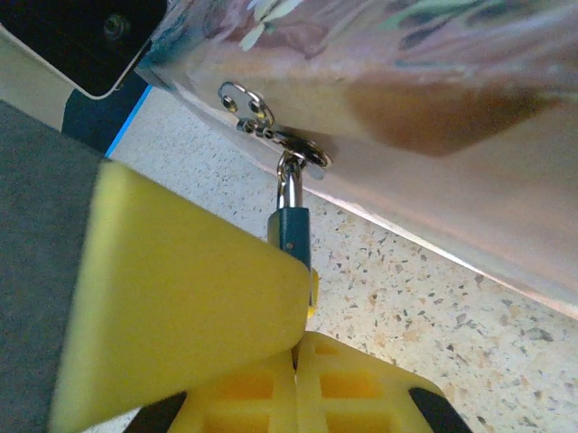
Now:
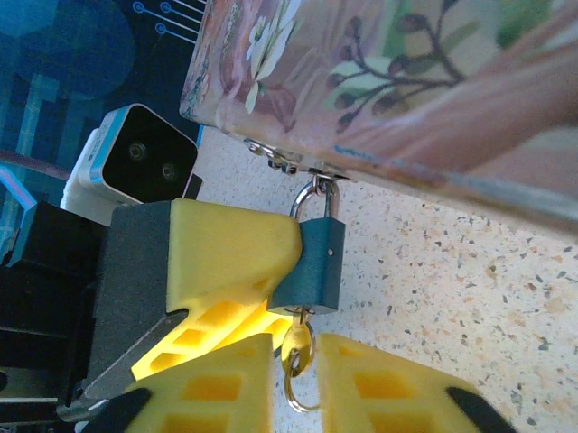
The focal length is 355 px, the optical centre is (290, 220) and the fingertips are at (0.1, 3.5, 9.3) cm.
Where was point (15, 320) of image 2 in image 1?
out of view
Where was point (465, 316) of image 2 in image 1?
[342, 330]
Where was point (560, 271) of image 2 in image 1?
[421, 310]
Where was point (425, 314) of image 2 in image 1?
[310, 322]
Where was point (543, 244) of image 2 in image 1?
[416, 286]
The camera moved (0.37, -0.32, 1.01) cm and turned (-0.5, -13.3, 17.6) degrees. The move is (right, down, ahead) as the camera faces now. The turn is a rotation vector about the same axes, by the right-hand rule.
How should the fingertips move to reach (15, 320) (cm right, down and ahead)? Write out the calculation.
Match in image 1: out of view, so can't triangulate
Estimated depth: about 10.5 cm
Right of the camera = (x - centre x) * depth / focal length = (15 - 290) * 10.5 / 355 = -8.1 cm
Down from the camera = (y - centre y) * depth / focal length = (320 - 220) * 10.5 / 355 = 3.0 cm
From the fingertips = (right, down, depth) - fingertips = (-8.1, 3.0, 10.5) - (0.1, 3.5, 9.3) = (-8.2, -0.5, 1.2) cm
Is that point where the fingertips would close? no
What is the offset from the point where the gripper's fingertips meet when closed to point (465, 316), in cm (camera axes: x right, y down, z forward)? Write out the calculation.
Match in image 1: (342, 330)
Lens distortion: small
Without the rotation = (342, 330) rotated by (0.5, 13.3, -17.6) degrees = (463, 299)
Parallax in y = 299 - 316 = -17 px
Pixels from centre = 299 - 220 = 79 px
Depth = (focal length * move down - pixels from centre * move ahead) / parallax = (355 * (-0.32) - 79 * 1.01) / (-17) = (-113.6 - 79.79) / (-17) = -193.39 / (-17) = 11.4 cm
Right of the camera = (x - centre x) * depth / focal length = (465 - 290) * 11.4 / 355 = 5.6 cm
Down from the camera = (y - centre y) * depth / focal length = (316 - 220) * 11.4 / 355 = 3.1 cm
From the fingertips = (right, down, depth) - fingertips = (5.6, 3.1, 11.4) - (0.1, 3.5, 9.3) = (5.5, -0.4, 2.1) cm
Is that point where the fingertips would close? no
